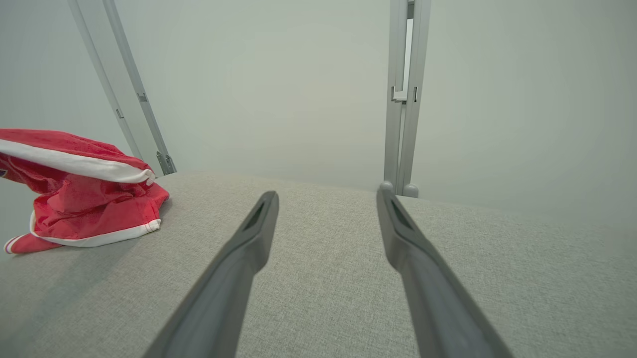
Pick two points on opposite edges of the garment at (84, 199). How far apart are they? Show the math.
True size ≈ 15.7 cm
Edge pixels: (81, 137), (88, 246)
Size in the image = √((88 − 81)² + (246 − 137)²) = 109 px
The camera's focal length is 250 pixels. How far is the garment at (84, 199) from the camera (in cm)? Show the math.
Distance from the camera = focal length × true size ÷ size in the image = 250 × 15.7 ÷ 109 = 36.0 cm
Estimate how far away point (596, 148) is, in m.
0.474
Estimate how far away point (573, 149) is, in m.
0.493
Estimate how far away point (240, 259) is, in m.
0.076
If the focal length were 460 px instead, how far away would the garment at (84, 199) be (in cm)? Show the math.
Distance from the camera = focal length × true size ÷ size in the image = 460 × 15.7 ÷ 109 = 66.3 cm
